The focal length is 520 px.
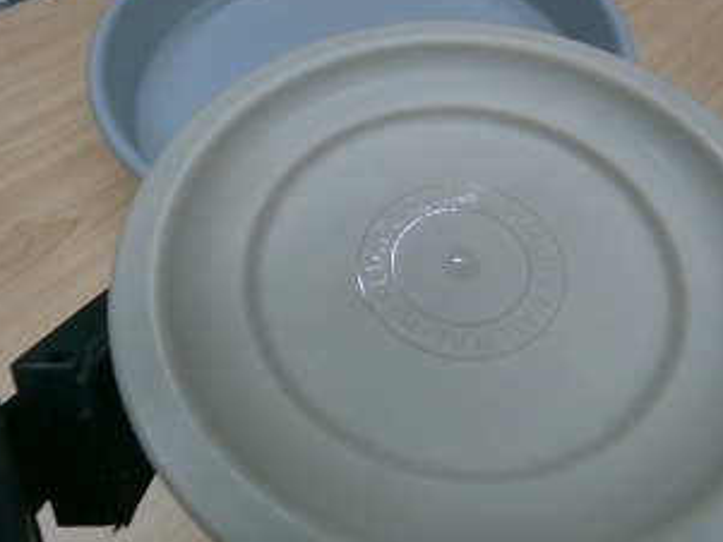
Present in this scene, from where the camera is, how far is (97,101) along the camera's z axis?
0.223 metres

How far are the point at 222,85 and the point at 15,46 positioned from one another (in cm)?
14.1

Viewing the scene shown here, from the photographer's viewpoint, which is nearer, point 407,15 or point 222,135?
point 222,135

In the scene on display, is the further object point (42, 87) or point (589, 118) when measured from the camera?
point (42, 87)

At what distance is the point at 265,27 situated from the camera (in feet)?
0.987

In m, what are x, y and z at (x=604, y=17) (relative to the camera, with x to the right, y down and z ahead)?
(0.119, -0.125, 0.248)

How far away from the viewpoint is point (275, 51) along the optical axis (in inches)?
11.50

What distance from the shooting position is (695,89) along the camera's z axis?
0.926 feet

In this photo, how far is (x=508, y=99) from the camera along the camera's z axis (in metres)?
0.086

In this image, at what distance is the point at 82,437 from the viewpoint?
69mm

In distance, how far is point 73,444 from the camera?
7.0 cm

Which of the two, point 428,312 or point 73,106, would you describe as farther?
point 73,106

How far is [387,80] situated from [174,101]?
0.214 metres

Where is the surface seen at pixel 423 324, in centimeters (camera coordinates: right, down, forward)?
(0.9, 0.8, 7.2)

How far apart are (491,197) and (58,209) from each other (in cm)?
24.0

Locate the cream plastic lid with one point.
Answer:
(479, 303)

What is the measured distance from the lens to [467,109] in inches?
3.38

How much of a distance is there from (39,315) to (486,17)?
27.4 cm
